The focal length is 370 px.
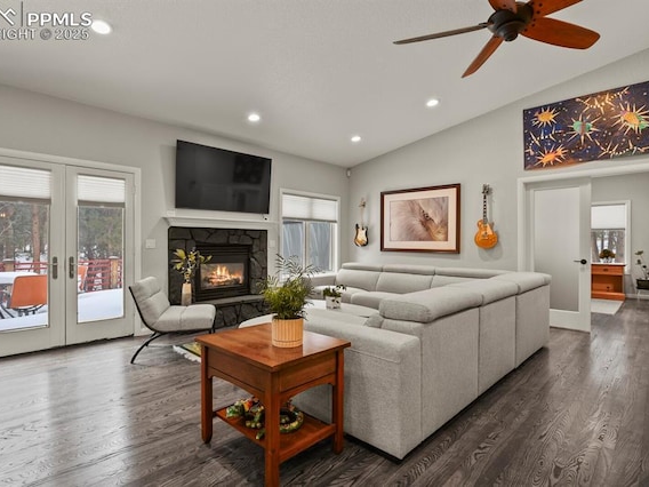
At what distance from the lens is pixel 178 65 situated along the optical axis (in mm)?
3548

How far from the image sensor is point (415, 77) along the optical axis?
438 centimetres

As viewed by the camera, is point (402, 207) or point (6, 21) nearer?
point (6, 21)

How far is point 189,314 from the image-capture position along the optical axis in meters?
3.93

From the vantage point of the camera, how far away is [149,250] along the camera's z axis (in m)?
4.69

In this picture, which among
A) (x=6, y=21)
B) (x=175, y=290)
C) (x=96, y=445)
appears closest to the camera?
(x=96, y=445)

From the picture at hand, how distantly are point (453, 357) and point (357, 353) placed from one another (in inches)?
27.4

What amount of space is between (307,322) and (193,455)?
988 millimetres

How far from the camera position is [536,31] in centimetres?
243

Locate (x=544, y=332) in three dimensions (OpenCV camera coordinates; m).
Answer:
(2.39, 0.96, 4.15)

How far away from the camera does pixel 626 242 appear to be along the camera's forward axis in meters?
7.96

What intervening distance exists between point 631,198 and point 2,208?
408 inches

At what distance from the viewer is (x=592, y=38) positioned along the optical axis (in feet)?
8.12

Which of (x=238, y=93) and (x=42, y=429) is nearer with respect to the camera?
(x=42, y=429)

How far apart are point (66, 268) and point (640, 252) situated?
32.4 feet

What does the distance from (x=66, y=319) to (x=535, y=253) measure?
6071 millimetres

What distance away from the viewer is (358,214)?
7.52 metres

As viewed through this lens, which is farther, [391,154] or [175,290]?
[391,154]

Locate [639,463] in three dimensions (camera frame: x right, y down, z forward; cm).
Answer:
(170, 119, 208)

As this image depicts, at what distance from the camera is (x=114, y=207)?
14.4 feet

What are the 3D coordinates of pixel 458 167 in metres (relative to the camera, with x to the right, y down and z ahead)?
(2.16, -1.22, 6.09)

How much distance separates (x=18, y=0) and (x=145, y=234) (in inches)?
104

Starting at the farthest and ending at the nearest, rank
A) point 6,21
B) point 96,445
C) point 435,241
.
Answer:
1. point 435,241
2. point 6,21
3. point 96,445
